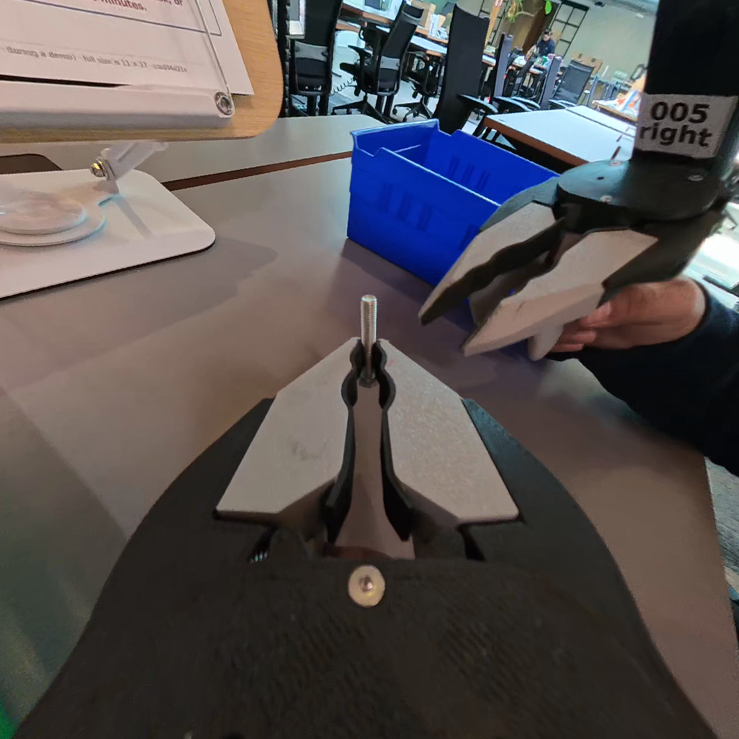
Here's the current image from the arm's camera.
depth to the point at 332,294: 29.5 centimeters
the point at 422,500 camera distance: 6.7 centimeters
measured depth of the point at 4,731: 10.4 centimeters
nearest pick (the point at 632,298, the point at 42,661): The point at 42,661
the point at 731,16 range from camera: 11.7 centimeters
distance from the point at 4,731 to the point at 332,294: 28.5 centimeters
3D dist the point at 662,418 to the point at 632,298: 15.9 centimeters
